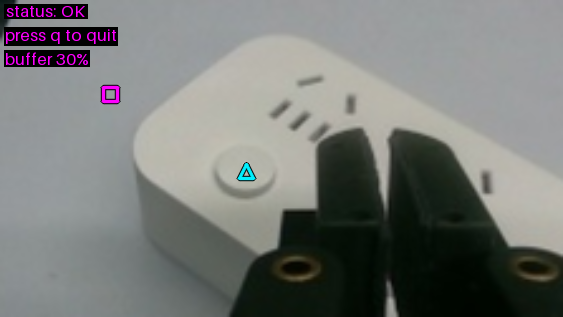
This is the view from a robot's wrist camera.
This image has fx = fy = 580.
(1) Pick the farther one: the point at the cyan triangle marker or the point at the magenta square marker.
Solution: The point at the magenta square marker.
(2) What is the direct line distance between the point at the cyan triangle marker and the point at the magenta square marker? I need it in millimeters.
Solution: 82 mm.
